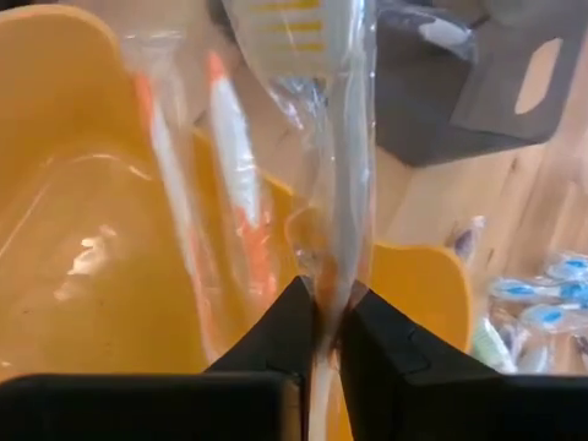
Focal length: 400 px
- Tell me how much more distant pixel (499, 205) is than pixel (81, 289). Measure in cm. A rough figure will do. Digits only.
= 11
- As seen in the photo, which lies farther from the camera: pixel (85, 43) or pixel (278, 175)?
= pixel (278, 175)
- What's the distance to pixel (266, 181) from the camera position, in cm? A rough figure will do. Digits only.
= 17
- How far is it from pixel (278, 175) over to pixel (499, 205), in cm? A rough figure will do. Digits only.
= 17
